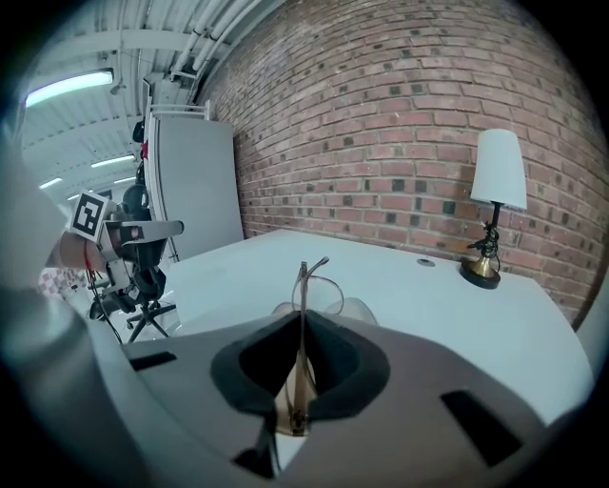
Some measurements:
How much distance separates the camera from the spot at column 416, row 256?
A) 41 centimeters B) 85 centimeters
A
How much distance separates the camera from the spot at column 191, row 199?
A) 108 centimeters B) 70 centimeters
B
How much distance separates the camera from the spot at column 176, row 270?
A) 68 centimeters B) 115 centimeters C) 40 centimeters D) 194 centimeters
C
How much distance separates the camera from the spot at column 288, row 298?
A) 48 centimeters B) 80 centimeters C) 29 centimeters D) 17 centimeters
C
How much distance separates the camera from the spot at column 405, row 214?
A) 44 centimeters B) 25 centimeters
A
